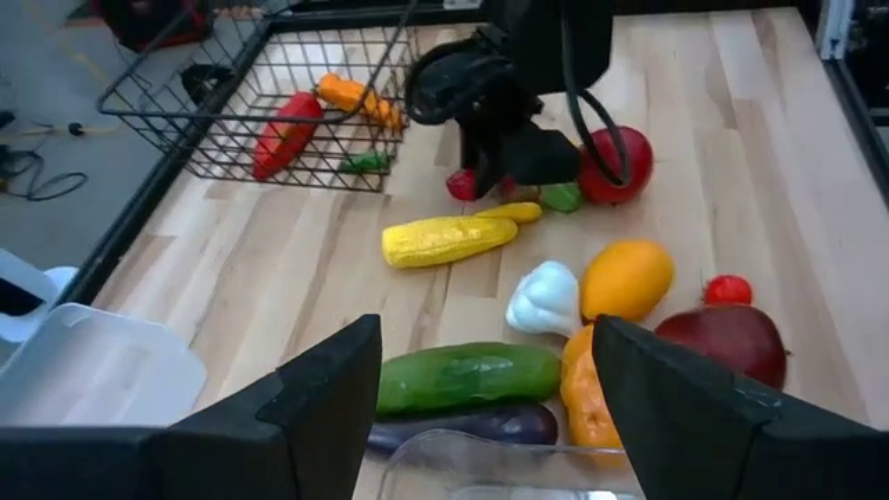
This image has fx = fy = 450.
Q: How far is the yellow vegetable seen at <431, 242> laterally from where the fingertips are?
A. right: 0.026 meters
B. left: 0.026 meters
A: B
Q: Which way should the end effector shift to line up with the small red fruit seen at <727, 290>, left or right?
A. right
B. left
A: A
Q: In the direction the fingers point, how far is the green cucumber seen at <464, 375> ahead of the jaws?
A. 0.171 meters
B. 0.095 meters
A: A
Q: Up or down from the gripper's aim in the wrist cam: how far to the green cucumber seen at <464, 375>?
A. down: 0.132 meters
B. up: 0.132 meters
A: A
Q: With 0.2 meters more along my pointing direction, would I still be short of the yellow vegetable seen at <431, 242>?
A. No
B. Yes
A: B
Q: How much approach distance remains between the fingertips and the small red fruit seen at <727, 290>?
A. 0.205 meters
B. 0.085 meters
C. 0.132 meters
A: A
